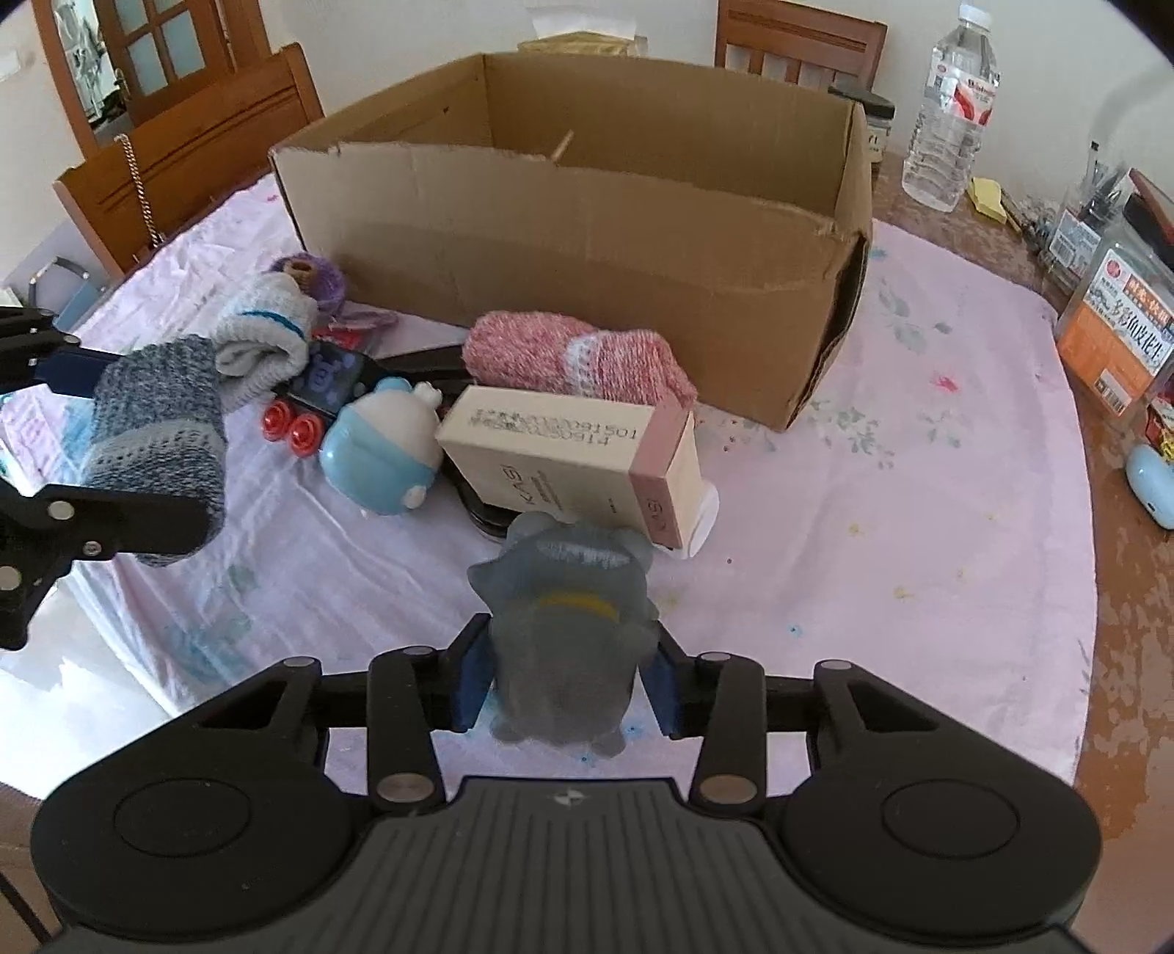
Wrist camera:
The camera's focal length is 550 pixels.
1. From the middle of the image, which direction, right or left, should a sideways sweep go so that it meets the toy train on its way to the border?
left
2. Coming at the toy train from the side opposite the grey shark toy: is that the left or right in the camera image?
left
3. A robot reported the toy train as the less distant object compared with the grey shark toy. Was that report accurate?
no
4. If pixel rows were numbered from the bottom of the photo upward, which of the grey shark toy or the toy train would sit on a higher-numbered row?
the toy train
